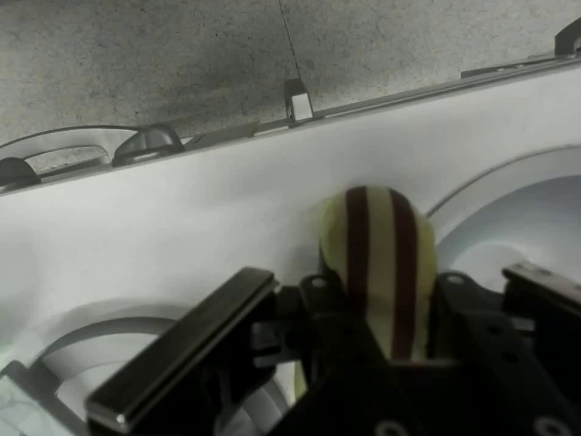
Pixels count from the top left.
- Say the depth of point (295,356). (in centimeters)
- 12.4 cm
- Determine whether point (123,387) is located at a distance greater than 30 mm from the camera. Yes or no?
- yes
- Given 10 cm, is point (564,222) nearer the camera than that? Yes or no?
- no
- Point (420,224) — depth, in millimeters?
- 147 mm
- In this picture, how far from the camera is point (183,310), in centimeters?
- 18.9 cm
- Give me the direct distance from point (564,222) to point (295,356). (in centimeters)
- 13.9 cm
